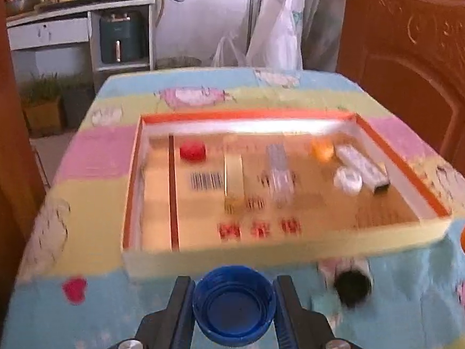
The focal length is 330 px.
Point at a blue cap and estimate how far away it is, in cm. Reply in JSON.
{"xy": [234, 310], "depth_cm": 10.8}
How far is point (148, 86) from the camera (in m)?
0.571
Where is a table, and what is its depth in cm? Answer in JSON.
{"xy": [110, 329], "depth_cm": 20.0}
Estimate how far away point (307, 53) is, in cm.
166.5
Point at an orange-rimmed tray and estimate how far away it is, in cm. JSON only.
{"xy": [404, 175], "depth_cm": 34.1}
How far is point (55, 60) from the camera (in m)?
1.662
